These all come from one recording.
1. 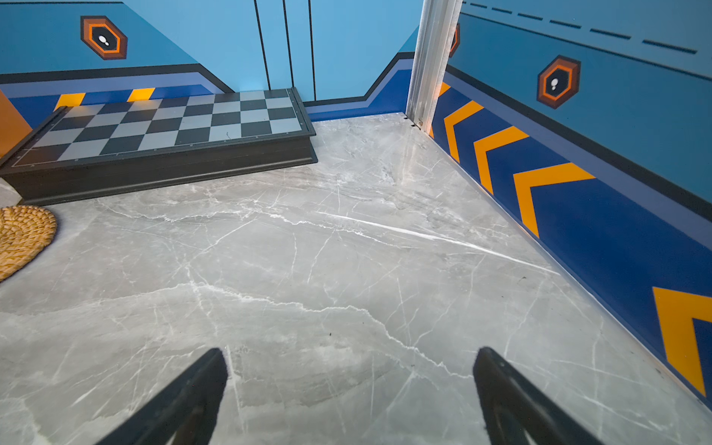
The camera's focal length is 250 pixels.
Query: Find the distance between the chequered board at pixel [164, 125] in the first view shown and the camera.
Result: around 12.0 in
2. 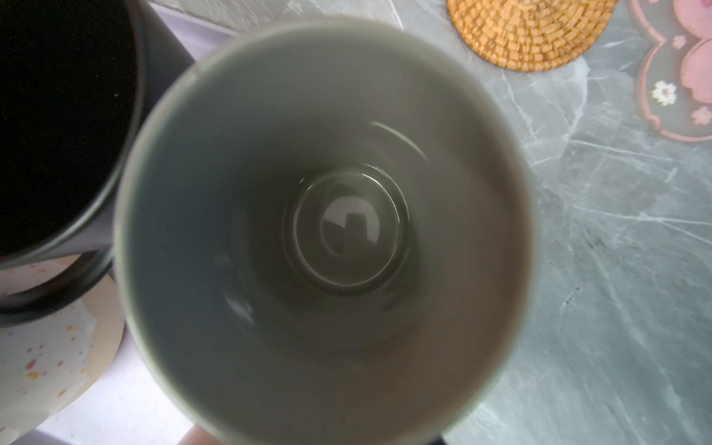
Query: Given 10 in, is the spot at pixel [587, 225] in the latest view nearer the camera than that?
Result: yep
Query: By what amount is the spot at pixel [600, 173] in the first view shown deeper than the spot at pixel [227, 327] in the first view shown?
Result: around 2.6 in
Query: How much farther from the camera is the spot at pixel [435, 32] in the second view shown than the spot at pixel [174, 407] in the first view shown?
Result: 3.8 in
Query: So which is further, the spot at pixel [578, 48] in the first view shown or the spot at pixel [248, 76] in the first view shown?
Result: the spot at pixel [248, 76] in the first view shown
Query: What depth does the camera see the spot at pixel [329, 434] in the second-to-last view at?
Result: around 5.9 in
